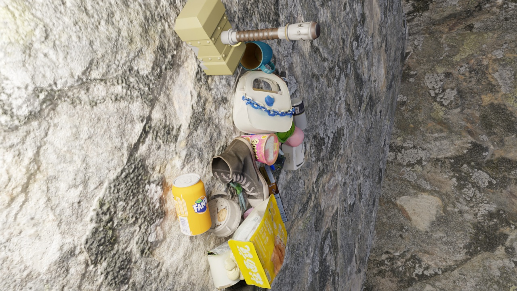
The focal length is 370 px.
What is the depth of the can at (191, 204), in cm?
92.3
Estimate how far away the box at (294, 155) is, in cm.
142.9
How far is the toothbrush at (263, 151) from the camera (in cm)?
124.3
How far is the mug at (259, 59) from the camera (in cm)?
112.2
